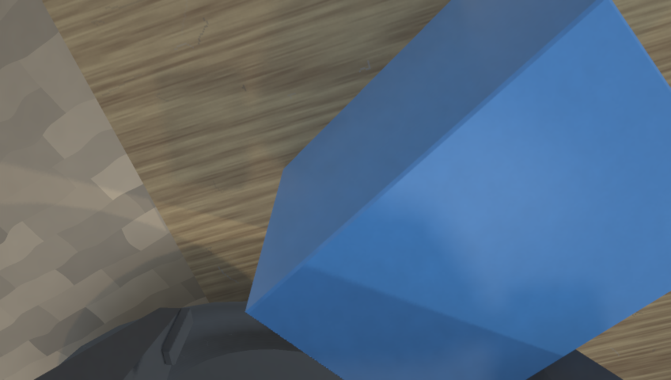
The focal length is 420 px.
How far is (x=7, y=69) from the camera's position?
128mm

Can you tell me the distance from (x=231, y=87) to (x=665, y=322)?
195mm

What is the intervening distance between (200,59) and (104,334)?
0.097m

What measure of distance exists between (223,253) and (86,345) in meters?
0.054

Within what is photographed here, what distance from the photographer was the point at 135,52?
126mm

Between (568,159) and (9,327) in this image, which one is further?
(9,327)

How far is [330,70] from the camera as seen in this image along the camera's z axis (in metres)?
0.129

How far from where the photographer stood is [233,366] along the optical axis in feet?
0.581

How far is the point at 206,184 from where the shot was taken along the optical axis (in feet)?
0.476

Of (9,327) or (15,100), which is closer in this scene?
(15,100)

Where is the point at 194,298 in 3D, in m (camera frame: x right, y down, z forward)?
(-0.056, 0.043, 0.167)

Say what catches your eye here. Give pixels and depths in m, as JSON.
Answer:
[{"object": "block", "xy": [478, 200], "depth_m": 0.069}]

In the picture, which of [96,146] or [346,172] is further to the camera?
[96,146]

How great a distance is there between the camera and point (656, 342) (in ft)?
0.586

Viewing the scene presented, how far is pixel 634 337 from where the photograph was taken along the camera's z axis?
0.582 ft

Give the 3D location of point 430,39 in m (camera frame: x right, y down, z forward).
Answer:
(0.024, -0.039, 0.108)

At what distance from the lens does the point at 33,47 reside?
126 mm

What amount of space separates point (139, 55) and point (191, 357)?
0.118m
